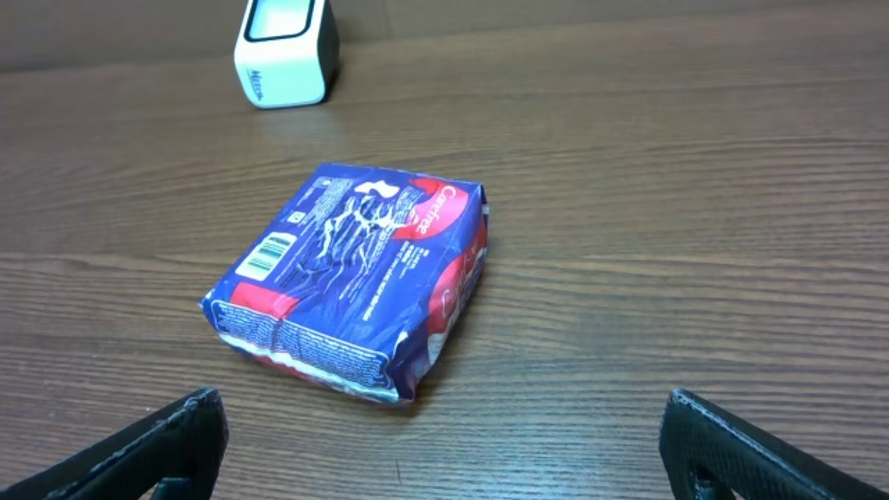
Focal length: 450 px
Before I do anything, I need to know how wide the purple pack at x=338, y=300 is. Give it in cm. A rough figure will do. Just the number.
12

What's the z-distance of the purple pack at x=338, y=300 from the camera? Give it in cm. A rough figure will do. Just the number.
22

